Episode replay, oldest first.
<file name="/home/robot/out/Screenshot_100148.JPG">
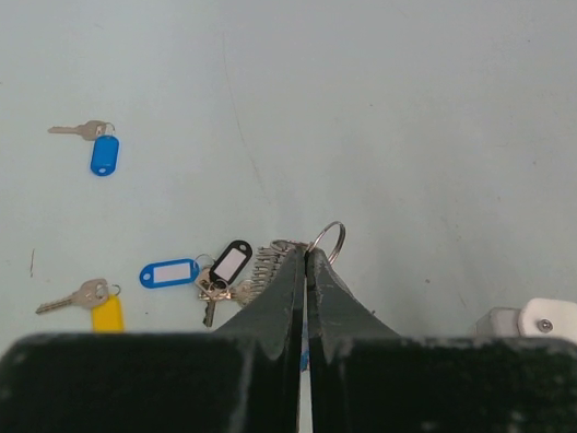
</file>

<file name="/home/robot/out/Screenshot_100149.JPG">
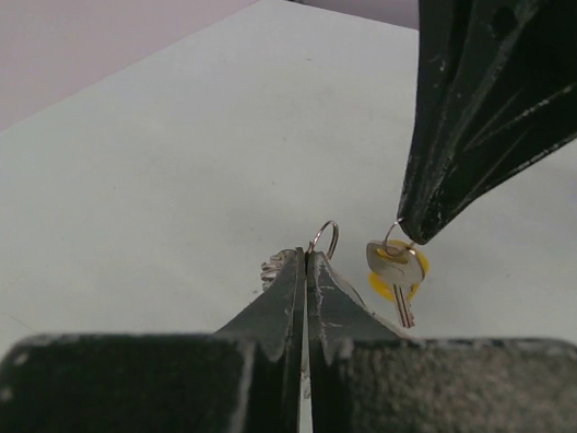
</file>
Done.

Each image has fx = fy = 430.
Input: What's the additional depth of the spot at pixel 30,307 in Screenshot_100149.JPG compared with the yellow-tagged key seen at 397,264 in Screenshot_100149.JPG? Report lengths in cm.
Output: 18.7cm.
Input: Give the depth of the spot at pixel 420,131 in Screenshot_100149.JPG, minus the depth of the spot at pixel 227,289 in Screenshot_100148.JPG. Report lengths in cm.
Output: -20.3cm.
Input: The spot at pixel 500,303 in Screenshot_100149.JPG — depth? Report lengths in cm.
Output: 32.7cm.
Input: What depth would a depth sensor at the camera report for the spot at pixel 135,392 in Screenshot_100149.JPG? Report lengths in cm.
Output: 3.3cm.
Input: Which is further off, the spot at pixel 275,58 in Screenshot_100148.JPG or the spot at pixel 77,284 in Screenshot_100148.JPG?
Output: The spot at pixel 275,58 in Screenshot_100148.JPG.
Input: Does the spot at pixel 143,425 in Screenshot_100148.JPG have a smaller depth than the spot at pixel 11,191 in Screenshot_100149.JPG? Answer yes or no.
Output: Yes.
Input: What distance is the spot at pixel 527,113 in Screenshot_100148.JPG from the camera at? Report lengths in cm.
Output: 50.6cm.
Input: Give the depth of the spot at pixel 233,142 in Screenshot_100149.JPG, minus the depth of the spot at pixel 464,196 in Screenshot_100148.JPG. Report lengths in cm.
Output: 7.5cm.
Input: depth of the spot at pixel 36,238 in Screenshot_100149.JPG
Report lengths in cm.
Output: 42.9cm.
